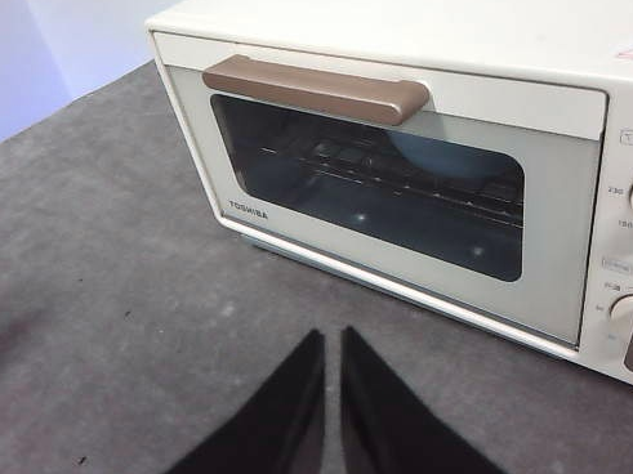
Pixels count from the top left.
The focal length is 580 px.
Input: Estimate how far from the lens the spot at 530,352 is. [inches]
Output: Estimated at 14.7 in.
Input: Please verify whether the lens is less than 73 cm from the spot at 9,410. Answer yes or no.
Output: Yes
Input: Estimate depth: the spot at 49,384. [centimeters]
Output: That's 43.1 cm.
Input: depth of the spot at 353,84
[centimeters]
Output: The depth is 28.5 cm.
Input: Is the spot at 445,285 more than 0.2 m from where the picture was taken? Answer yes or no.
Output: Yes
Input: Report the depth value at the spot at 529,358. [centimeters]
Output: 37.1 cm or so.
